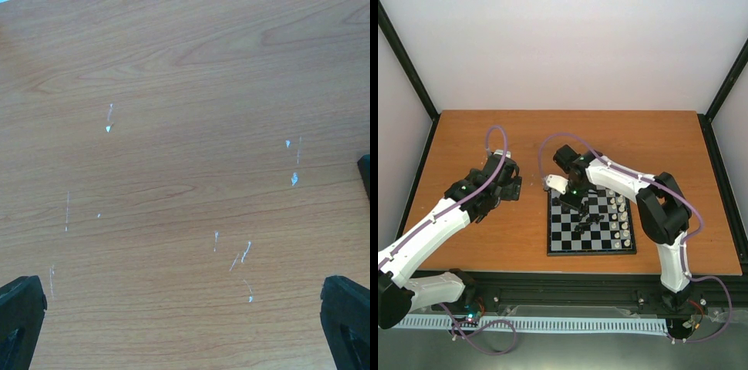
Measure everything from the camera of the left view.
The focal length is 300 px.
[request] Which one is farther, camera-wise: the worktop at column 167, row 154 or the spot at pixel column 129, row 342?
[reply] worktop at column 167, row 154
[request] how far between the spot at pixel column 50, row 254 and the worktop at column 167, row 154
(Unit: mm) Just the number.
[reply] 166
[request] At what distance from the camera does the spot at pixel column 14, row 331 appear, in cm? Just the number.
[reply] 8.0
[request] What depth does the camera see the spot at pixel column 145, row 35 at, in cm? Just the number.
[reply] 40.2
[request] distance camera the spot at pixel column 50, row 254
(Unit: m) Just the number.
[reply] 0.321
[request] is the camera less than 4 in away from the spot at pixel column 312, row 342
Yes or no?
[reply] no
